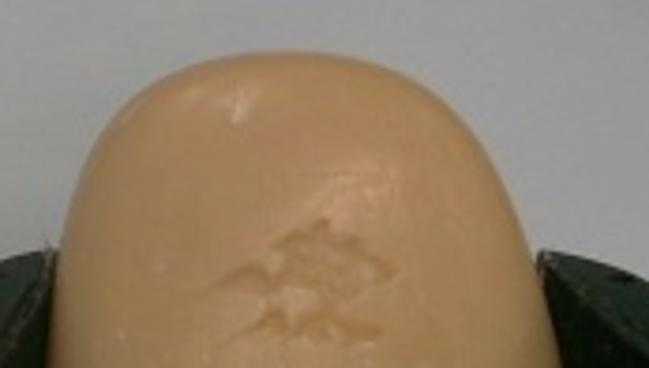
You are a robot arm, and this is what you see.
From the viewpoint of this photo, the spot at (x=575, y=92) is 0.253 m away.
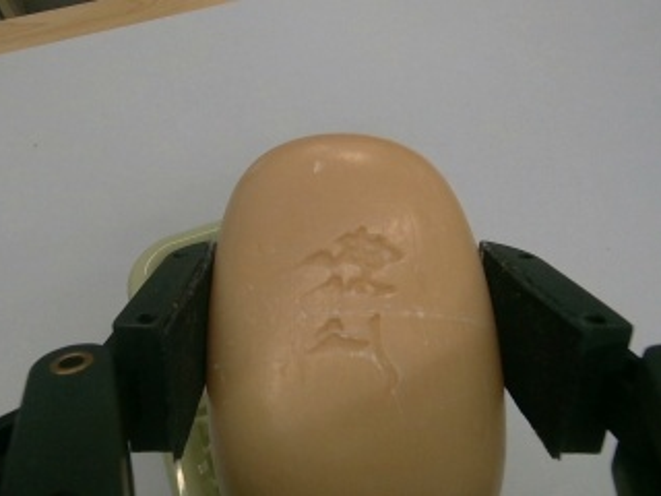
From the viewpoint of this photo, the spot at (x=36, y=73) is 0.255 m away.
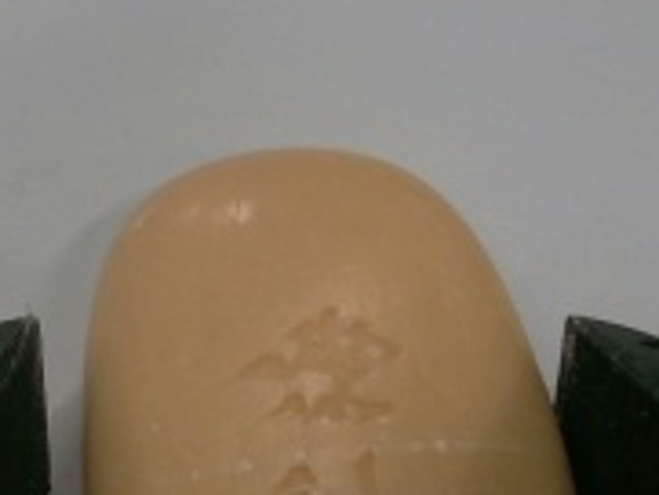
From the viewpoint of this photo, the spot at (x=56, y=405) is 0.093 m away.
